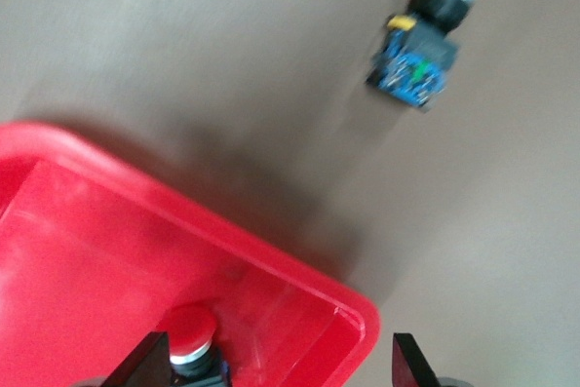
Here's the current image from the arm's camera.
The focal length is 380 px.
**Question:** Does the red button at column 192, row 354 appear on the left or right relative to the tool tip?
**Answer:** Left.

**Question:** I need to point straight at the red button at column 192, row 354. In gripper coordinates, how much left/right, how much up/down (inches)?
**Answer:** Left by 2.3 inches, then down by 1.5 inches.

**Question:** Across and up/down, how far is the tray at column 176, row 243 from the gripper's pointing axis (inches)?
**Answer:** Left by 2.8 inches, then up by 1.1 inches.

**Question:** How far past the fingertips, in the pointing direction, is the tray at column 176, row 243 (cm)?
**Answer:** ~7.3 centimetres.

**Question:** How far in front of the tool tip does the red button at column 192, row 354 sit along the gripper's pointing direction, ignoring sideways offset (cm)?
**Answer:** ~6.2 centimetres.

